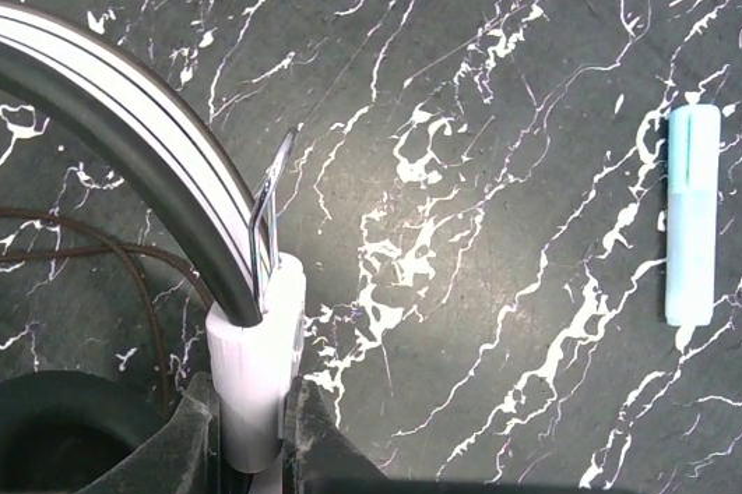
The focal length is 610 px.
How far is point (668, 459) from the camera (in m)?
0.35
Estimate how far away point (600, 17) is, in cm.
32.4
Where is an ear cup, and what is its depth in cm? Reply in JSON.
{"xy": [25, 434], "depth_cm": 20.3}
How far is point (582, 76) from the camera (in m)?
0.33
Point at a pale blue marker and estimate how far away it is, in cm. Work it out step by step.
Position in the image: (692, 225)
Edge pixels: (687, 324), (695, 105)
Span in the image = sqrt((695 - 687)^2 + (324 - 105)^2) = 219 px
True span ≈ 11.6 cm
Depth = focal length * true span / span in the image = 610 * 11.6 / 219 = 32.3 cm
